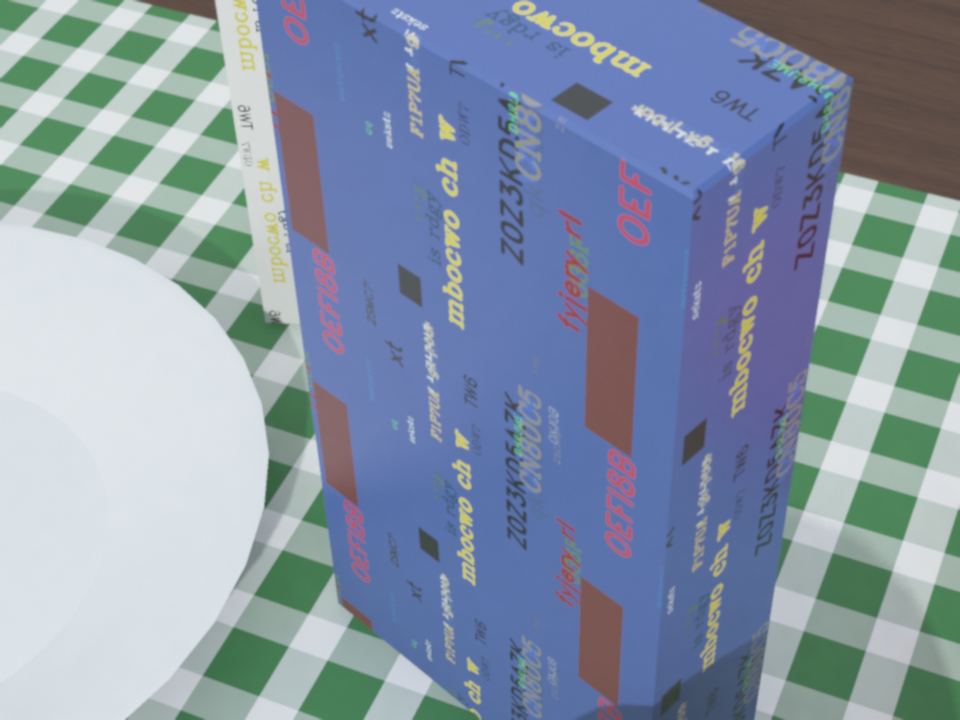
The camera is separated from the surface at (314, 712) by 39.3 centimeters.
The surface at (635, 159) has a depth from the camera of 24.7 centimeters.
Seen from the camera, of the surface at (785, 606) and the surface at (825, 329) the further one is the surface at (825, 329).
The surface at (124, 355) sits 45.3 centimeters from the camera.
